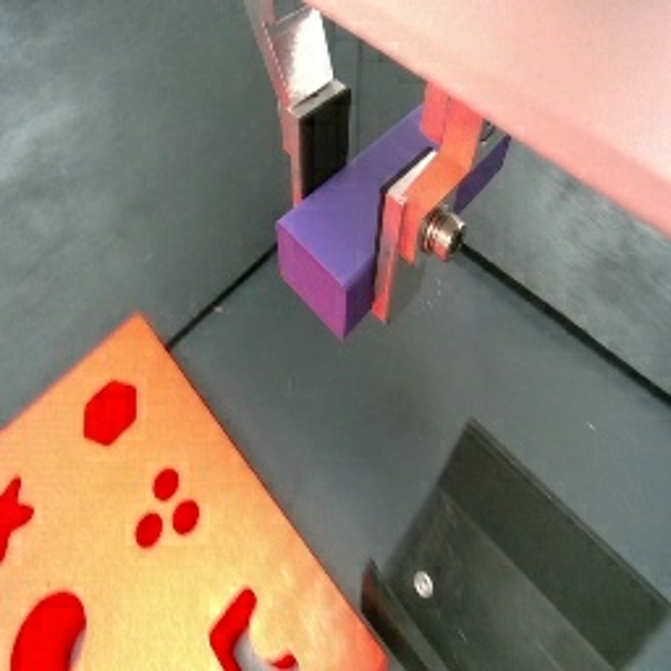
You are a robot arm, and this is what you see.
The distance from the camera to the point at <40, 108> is 28.0 centimeters.
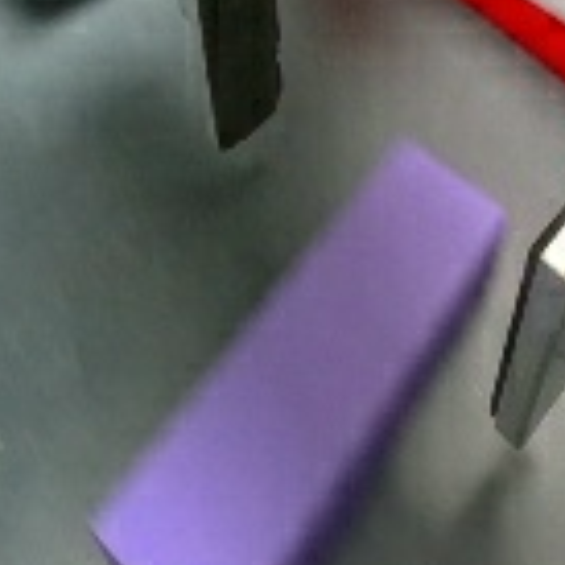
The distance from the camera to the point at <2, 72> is 21.1 centimeters.
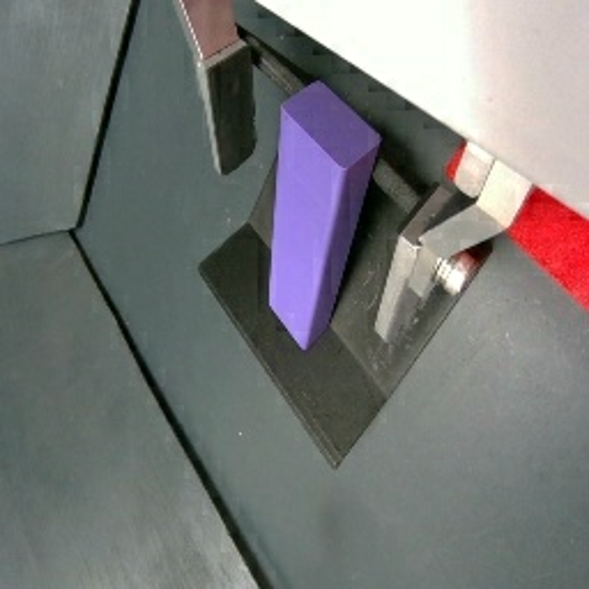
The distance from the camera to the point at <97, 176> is 33.9 centimeters.
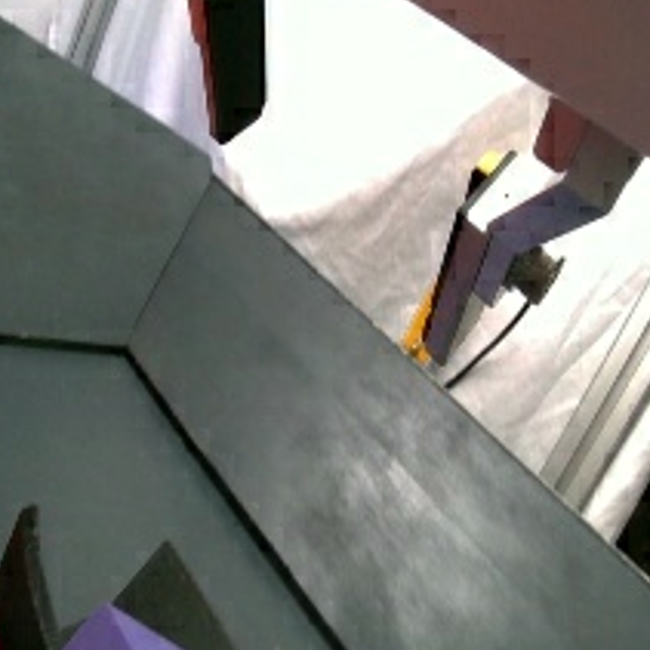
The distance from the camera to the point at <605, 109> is 6.4 centimeters.
